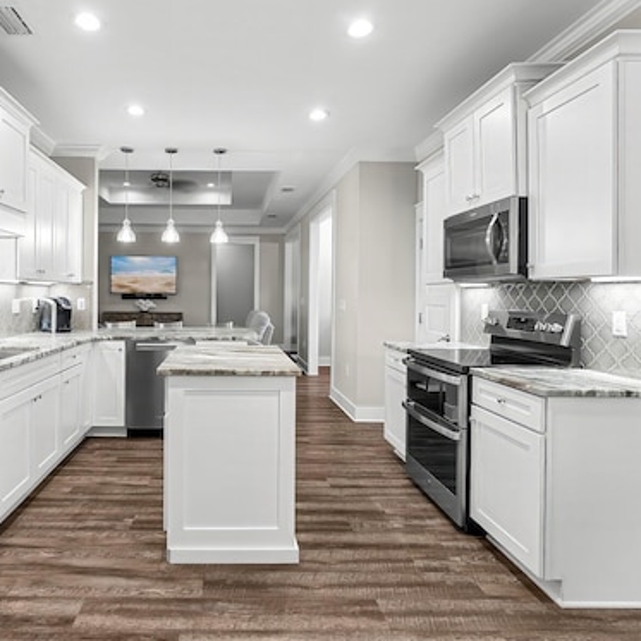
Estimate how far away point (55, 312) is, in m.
5.07
